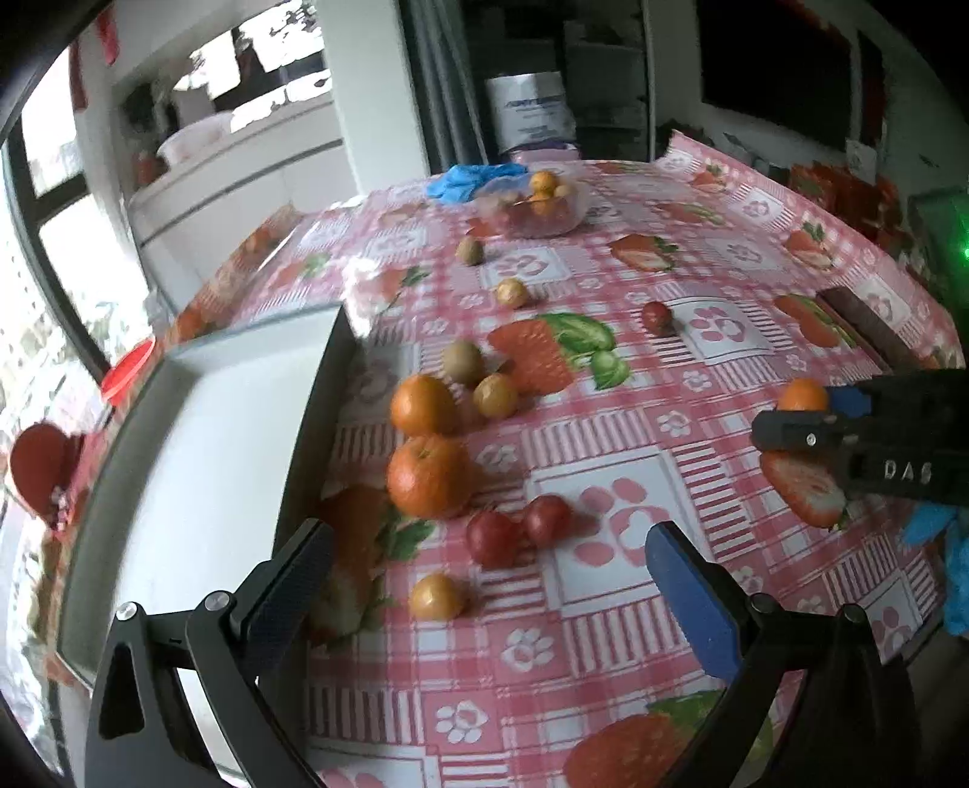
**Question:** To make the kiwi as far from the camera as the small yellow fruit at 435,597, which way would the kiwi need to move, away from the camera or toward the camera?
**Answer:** toward the camera

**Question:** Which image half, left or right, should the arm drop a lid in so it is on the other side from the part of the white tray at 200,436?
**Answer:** right

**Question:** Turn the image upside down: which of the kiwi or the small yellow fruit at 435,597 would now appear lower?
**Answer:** the kiwi

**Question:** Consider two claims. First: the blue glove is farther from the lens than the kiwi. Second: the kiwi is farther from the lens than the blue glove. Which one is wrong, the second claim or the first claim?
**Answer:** the second claim

